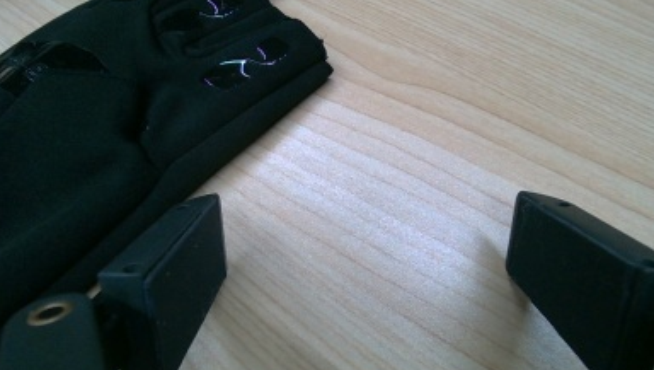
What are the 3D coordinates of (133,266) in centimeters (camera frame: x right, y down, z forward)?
(-3.2, 1.3, 6.1)

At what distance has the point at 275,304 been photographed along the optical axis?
10.1 centimetres

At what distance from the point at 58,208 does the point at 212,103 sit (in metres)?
0.054

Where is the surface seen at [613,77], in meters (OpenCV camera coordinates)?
(0.109, -0.041, 0.137)

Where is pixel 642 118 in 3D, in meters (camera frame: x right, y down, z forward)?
(0.112, -0.023, 0.128)

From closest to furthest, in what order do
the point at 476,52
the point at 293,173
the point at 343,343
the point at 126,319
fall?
the point at 126,319 < the point at 343,343 < the point at 293,173 < the point at 476,52

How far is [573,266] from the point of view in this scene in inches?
2.66

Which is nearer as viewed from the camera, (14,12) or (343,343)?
(343,343)

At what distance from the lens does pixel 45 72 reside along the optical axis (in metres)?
0.120

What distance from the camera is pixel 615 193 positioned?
4.48 inches

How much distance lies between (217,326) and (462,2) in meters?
0.159

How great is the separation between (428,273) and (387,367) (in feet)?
0.091

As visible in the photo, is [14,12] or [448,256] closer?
[448,256]

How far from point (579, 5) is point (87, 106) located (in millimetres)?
197

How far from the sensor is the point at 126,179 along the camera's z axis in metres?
0.110

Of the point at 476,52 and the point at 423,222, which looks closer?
the point at 423,222

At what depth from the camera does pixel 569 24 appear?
0.152 m

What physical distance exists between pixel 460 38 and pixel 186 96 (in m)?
0.108

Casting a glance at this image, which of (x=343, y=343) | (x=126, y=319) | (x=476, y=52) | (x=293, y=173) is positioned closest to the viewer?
(x=126, y=319)

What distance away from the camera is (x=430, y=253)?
0.355 feet

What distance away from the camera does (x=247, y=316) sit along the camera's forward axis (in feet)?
0.327

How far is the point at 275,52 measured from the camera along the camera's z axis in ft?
0.432
